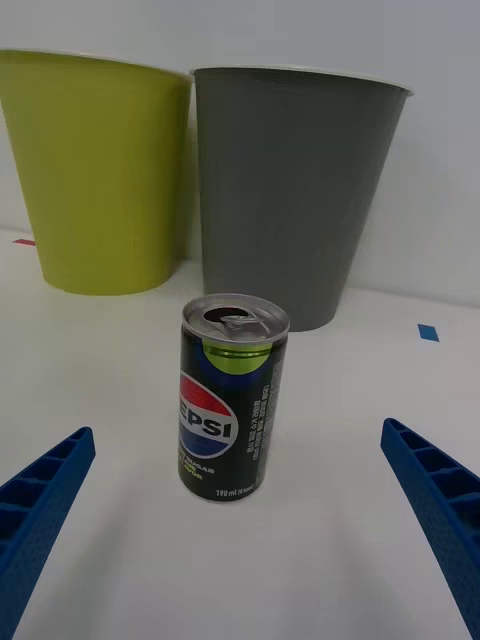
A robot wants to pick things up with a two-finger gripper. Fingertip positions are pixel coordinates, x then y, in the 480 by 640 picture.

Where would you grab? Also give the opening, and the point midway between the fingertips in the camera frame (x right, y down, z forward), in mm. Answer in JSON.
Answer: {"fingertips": [[160, 359], [300, 373]], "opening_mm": 72, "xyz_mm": [-3, 22, 203]}

